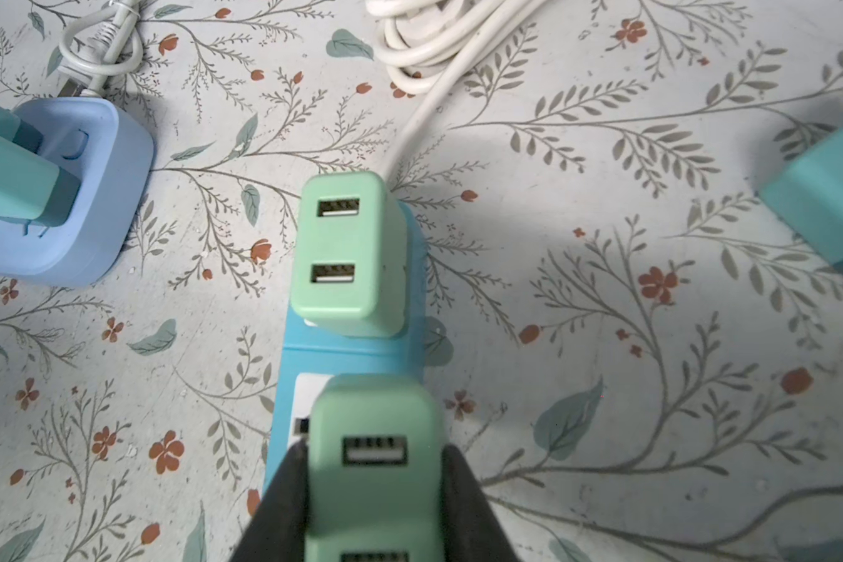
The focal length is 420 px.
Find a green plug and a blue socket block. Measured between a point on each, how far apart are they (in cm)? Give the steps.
Green plug: pixel (375, 543), depth ≈ 7.7 cm
Blue socket block: pixel (317, 353), depth ≈ 15.5 cm
Gap in the image plane ≈ 2.4 cm
Depth gap = 15.5 - 7.7 = 7.8 cm
Straight-line distance = √(gap in the image plane² + depth gap²) = √(2.4² + 7.8²) = 8.2 cm
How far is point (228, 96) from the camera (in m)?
0.252
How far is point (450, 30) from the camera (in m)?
0.193
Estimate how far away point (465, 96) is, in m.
0.211
